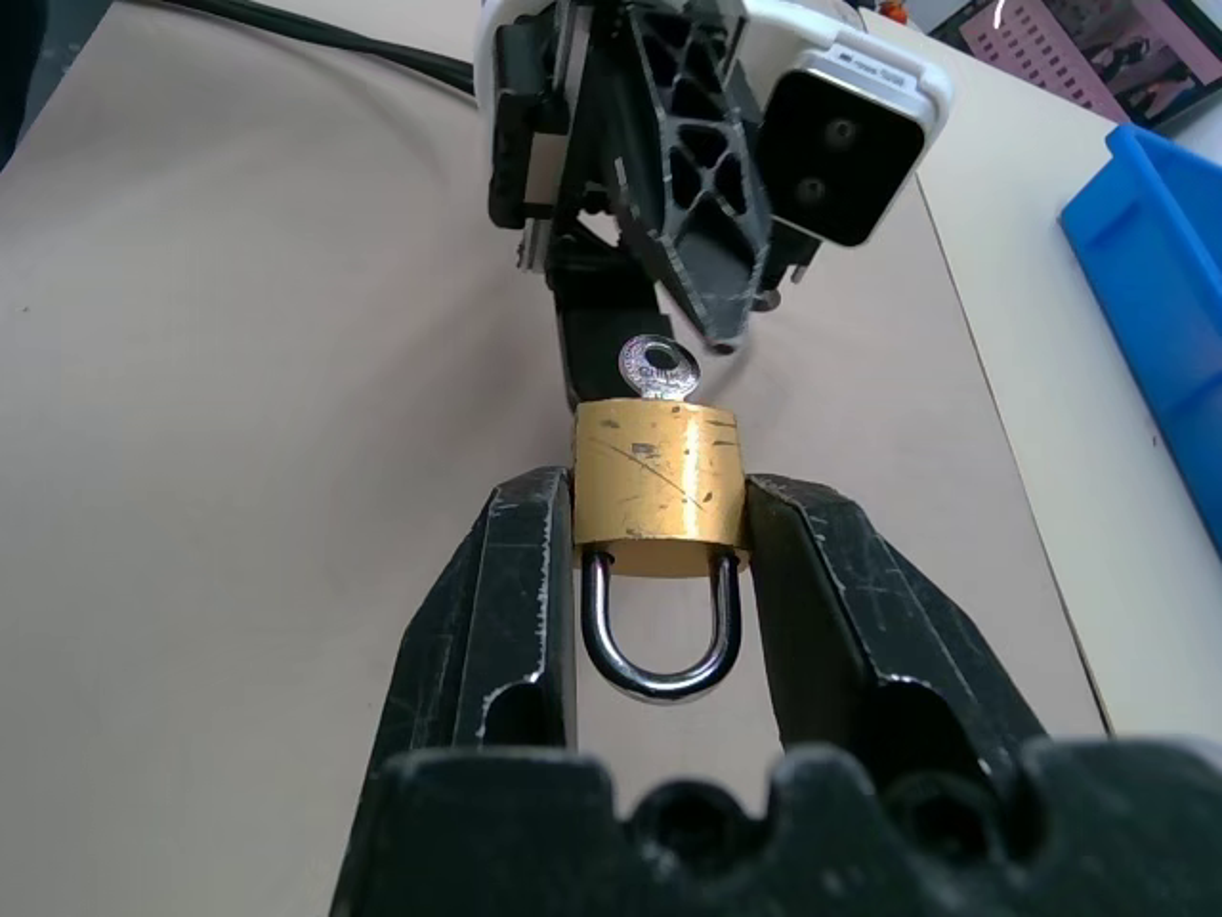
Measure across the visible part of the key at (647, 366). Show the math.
Real size ~ 1.5 cm
Edges: (619, 366), (697, 366)
Size in pixels = 697 - 619 = 78 px
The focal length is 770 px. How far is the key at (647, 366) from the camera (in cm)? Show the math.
Depth = focal length * real size / size in pixels = 770 * 1.5 / 78 = 14.8 cm
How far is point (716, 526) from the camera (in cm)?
10.0
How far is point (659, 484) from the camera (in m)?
0.101
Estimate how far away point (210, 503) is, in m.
0.191
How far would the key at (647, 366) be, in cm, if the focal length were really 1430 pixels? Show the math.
Depth = focal length * real size / size in pixels = 1430 * 1.5 / 78 = 27.5 cm
